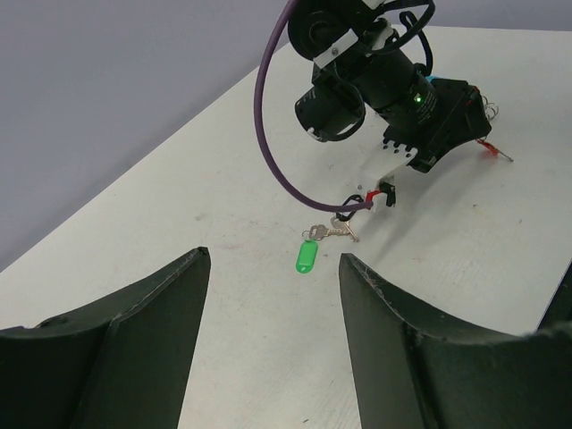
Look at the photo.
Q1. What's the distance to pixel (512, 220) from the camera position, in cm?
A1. Roughly 39.8 cm.

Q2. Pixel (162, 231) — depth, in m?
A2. Pixel (162, 231) sits about 0.559 m away.

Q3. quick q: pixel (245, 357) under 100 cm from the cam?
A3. Yes

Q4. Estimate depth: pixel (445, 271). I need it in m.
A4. 0.383 m, roughly.

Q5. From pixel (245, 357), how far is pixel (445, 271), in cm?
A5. Best guess: 24.0 cm.

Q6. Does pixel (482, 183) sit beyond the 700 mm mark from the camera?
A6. No

